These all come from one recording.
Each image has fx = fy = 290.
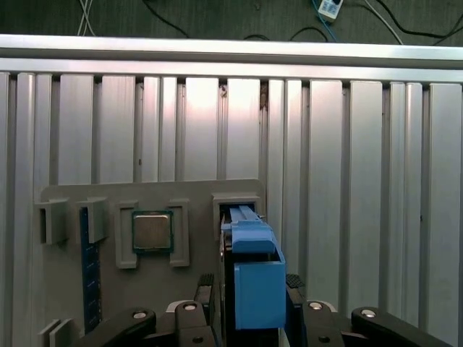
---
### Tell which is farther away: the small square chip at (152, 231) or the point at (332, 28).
point at (332, 28)

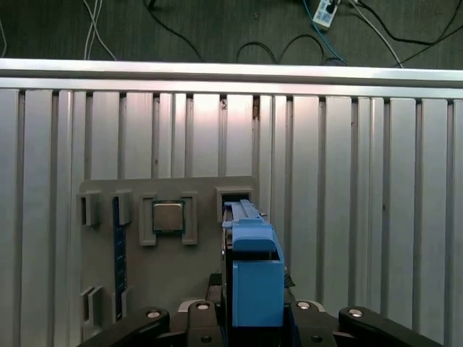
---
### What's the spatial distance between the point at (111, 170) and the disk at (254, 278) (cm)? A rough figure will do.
27

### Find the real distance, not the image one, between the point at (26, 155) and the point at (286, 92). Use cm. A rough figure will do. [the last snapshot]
32

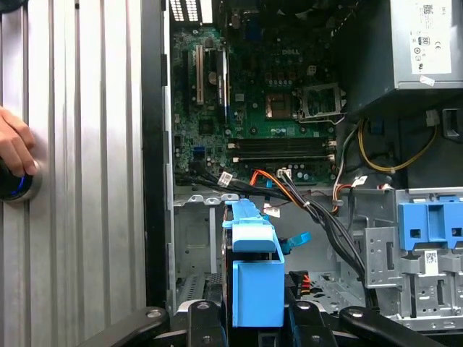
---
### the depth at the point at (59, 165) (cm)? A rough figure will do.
44

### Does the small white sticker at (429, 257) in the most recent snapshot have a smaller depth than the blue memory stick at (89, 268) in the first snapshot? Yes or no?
no

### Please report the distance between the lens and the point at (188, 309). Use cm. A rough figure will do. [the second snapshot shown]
12

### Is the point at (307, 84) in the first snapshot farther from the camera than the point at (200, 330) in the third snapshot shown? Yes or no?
yes

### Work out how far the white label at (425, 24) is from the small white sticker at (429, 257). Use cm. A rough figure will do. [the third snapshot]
24

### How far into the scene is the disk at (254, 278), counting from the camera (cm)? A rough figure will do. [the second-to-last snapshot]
12

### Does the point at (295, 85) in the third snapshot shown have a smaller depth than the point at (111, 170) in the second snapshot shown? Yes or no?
no

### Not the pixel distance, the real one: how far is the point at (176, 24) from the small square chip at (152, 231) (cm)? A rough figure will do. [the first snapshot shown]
108

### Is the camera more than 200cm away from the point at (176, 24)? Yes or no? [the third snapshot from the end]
no

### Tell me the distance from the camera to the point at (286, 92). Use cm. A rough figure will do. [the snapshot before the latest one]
35

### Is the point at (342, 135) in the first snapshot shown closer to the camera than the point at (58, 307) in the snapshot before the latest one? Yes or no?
yes

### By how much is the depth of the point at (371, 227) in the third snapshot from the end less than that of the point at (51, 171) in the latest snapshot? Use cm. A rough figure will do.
16

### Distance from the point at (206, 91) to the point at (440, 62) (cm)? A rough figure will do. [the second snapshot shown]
134

